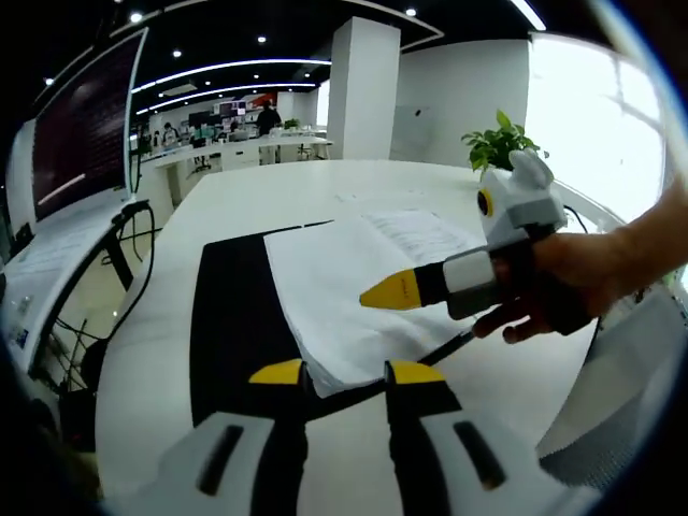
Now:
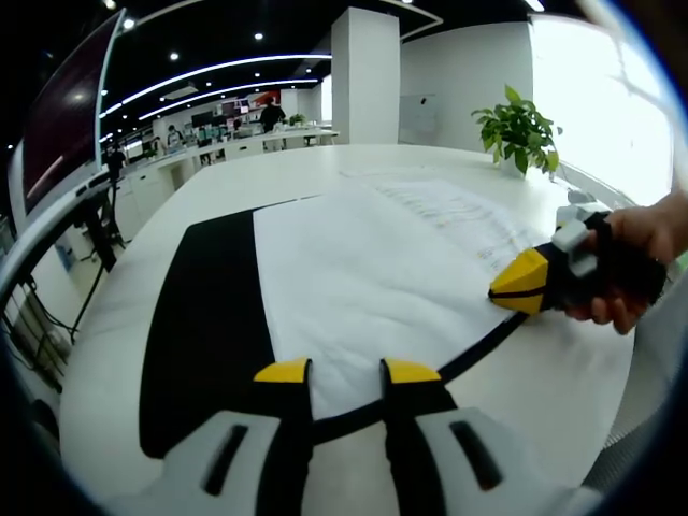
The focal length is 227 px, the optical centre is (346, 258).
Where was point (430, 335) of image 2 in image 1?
[402, 343]
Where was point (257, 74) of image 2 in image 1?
[256, 76]
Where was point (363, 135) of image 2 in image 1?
[357, 146]
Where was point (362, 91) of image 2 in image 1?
[358, 102]
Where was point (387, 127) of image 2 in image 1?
[380, 138]
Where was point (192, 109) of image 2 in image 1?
[190, 106]
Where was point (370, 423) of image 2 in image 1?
[362, 398]
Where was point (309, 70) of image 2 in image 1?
[307, 74]
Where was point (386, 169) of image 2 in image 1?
[377, 193]
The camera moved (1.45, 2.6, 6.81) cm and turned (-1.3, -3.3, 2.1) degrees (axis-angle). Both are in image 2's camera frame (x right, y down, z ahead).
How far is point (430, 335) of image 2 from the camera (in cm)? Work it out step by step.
Match in image 1: (402, 343)
Lens distortion: too large to triangulate
Depth ≈ 13.5 cm
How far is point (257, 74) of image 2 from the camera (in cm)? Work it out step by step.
Match in image 1: (256, 76)
Lens distortion: too large to triangulate
Depth ≈ 421.1 cm
